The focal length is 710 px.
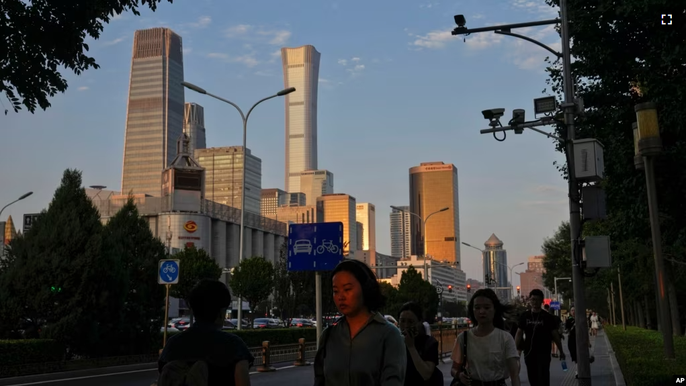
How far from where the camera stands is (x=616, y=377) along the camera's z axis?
1456 cm

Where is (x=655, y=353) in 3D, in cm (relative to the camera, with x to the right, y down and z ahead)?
(603, 310, 1370)

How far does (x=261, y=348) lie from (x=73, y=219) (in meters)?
10.2

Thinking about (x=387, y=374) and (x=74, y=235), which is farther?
(x=74, y=235)

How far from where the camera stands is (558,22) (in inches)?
541

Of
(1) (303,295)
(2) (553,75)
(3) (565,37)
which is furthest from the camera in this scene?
(1) (303,295)

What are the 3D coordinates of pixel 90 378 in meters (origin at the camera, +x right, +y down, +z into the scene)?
(-6.89, 5.06, 19.34)

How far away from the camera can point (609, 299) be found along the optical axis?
77625 millimetres

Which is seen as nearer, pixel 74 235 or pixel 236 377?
pixel 236 377

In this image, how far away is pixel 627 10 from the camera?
15305 mm

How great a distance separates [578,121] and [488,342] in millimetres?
13910

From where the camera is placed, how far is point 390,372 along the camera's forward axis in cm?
342

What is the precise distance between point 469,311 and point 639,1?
11.5 m

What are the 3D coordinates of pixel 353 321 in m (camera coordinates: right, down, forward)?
(0.05, 0.65, 3.61)

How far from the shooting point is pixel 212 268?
186 feet

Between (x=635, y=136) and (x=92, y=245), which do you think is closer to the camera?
(x=635, y=136)

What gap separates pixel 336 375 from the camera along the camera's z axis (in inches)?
136

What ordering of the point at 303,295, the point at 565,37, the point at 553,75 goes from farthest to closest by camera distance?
the point at 303,295, the point at 553,75, the point at 565,37

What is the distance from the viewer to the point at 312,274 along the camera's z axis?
50000 millimetres

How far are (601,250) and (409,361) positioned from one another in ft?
26.0

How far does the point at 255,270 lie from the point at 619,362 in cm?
4290

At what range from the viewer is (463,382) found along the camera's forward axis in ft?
19.3

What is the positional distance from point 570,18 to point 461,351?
14.2 meters
